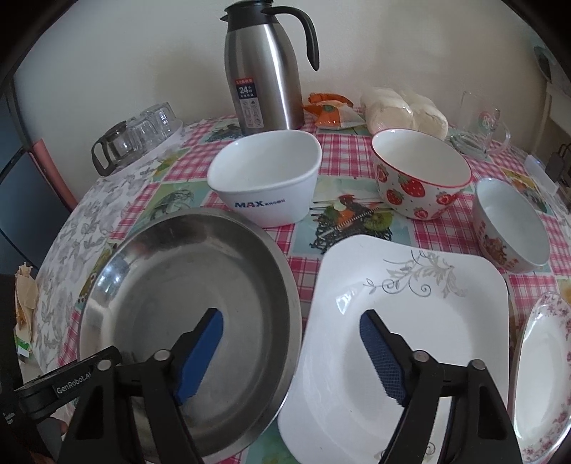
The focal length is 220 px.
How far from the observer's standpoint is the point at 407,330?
5.53 inches

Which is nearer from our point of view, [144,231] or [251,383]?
[251,383]

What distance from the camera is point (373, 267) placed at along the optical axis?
0.160 m

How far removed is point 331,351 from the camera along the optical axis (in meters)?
0.136

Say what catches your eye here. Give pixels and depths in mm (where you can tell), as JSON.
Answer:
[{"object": "large steel plate", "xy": [186, 314], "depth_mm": 178}, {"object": "flowered plate", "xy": [542, 375]}, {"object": "small patterned bowl", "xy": [510, 225]}, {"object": "glass pot", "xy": [122, 144]}, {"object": "white square bowl marked MAX", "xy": [266, 178]}, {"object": "white square plate", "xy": [421, 314], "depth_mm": 145}]

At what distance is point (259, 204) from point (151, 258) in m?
0.143

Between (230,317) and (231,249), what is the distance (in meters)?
0.066

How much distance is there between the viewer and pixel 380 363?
0.076m

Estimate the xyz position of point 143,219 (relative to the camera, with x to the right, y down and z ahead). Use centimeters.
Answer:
(-21.6, -4.8, 27.1)

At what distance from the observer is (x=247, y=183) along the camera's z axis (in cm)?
25.6

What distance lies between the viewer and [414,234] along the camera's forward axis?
0.643 feet

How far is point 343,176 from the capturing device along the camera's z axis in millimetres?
259

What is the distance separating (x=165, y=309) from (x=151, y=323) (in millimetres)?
21

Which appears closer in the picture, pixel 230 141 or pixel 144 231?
pixel 144 231

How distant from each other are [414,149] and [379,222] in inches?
4.31

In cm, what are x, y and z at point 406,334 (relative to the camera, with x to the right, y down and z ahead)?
(8.7, 6.2, 13.9)

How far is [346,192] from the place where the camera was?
0.793ft

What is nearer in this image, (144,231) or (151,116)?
(144,231)
